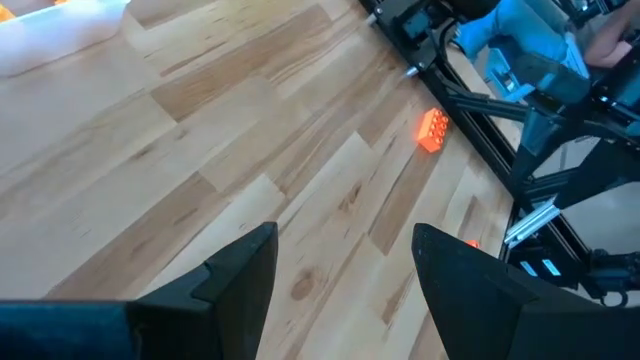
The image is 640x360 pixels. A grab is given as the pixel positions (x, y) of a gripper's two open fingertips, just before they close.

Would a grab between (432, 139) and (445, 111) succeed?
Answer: No

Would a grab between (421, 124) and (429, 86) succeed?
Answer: No

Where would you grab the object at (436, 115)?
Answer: [[416, 118], [442, 149]]

